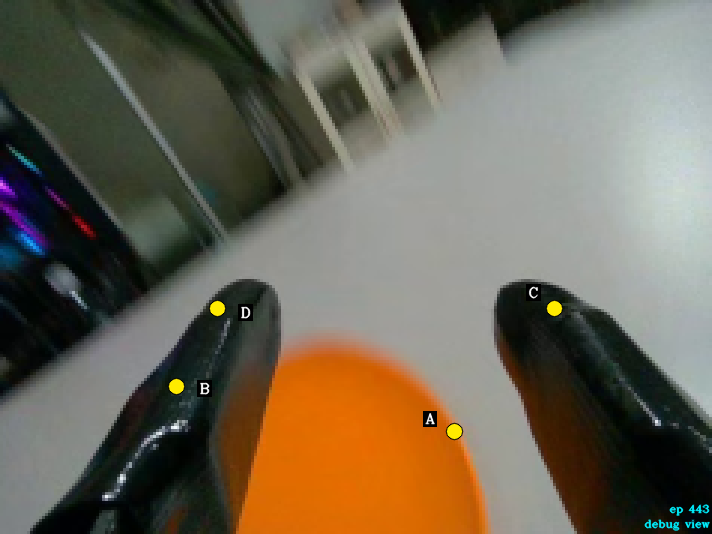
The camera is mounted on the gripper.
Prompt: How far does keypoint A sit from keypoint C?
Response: Taking depth into account, keypoint C and keypoint A are 11.2 centimetres apart.

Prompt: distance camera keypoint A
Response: Looking through the camera, keypoint A is about 17.5 centimetres away.

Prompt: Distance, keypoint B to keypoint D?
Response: Taking depth into account, keypoint B and keypoint D are 2.0 centimetres apart.

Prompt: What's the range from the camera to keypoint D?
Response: The depth of keypoint D is 7.9 centimetres.

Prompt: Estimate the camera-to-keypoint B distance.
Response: The distance between the lens and keypoint B is 6.2 centimetres.

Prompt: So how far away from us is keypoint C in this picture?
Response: Measured from the camera, keypoint C is 7.9 centimetres away.

